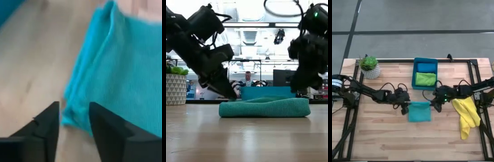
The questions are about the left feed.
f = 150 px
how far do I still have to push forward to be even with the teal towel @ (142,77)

That'd be 1.6 in.

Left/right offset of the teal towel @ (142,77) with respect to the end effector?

2.8 in right, more or less.

